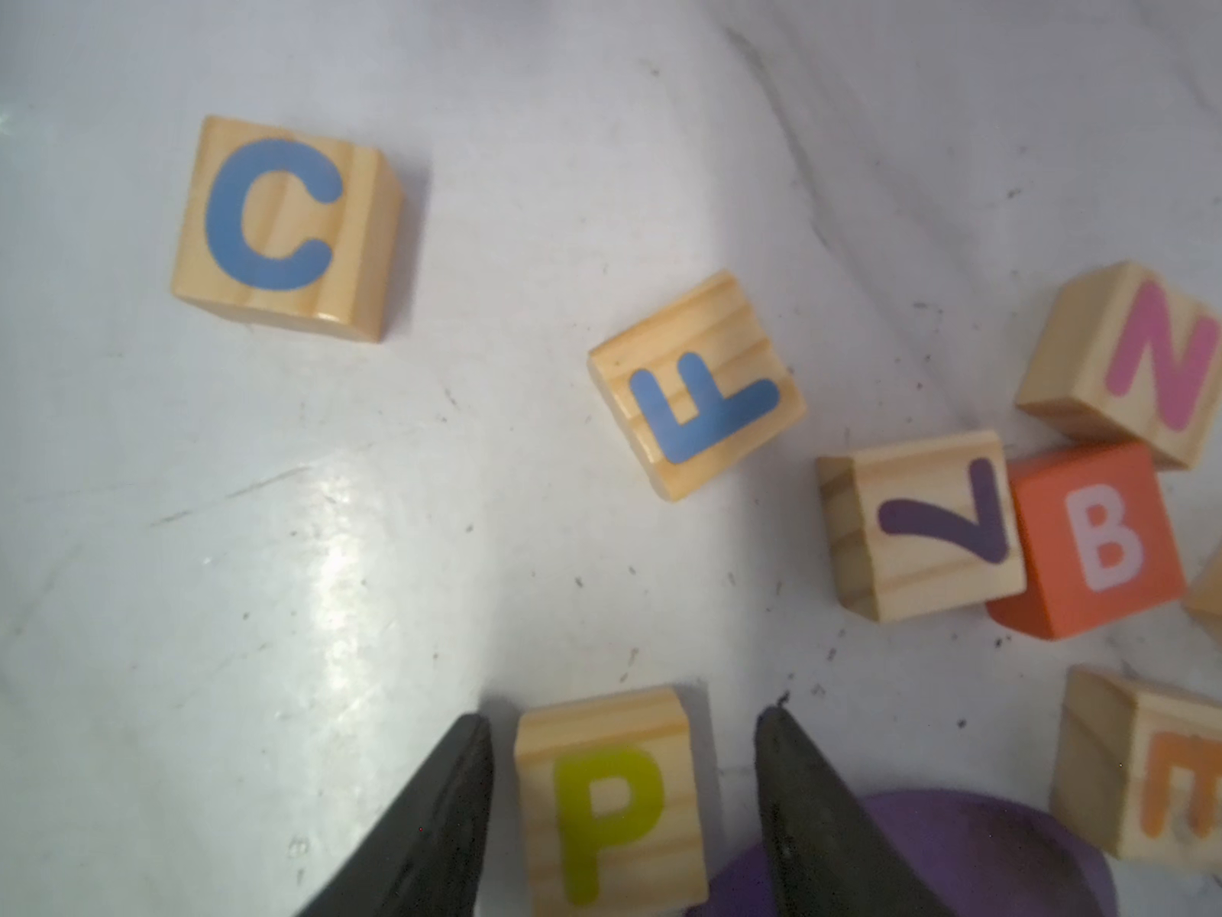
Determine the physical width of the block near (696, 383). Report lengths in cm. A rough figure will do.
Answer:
3 centimeters
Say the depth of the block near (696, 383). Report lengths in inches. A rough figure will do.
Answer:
4 inches
